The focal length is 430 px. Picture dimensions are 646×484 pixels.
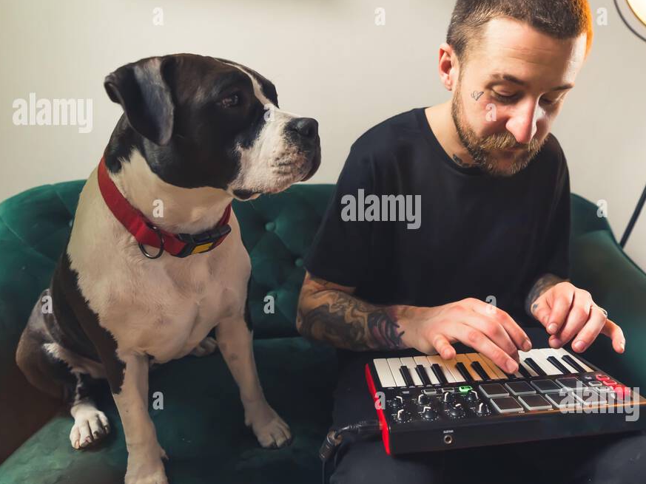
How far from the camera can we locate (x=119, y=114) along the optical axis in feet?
3.84

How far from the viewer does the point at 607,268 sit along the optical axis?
3.44 ft

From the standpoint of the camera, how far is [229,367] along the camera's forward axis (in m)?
0.97

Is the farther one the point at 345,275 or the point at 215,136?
the point at 345,275

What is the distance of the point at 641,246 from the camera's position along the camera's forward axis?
1.31 m

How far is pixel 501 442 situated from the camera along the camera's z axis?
1.97 ft

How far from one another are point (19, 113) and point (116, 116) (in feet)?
0.66

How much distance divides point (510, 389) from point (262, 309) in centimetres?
74

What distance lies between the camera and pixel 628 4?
0.90 m

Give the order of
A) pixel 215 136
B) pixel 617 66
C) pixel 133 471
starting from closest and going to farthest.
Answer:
pixel 215 136 → pixel 133 471 → pixel 617 66

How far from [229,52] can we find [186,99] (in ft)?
1.65

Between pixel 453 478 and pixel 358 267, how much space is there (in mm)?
421

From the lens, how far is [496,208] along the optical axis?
86cm

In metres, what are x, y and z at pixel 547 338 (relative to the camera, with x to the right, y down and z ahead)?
(0.46, 0.20, 0.82)

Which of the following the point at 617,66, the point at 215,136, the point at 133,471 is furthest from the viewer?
the point at 617,66

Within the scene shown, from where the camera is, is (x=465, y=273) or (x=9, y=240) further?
(x=9, y=240)

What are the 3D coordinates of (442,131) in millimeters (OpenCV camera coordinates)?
(252, -230, 865)

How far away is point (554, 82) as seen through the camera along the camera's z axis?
687mm

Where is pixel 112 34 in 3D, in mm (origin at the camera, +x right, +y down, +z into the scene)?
(-488, -492, 1097)

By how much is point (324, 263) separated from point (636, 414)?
1.98 ft

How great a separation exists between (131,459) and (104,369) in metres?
0.19

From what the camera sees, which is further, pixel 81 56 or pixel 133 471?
pixel 81 56

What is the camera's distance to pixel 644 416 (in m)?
0.62
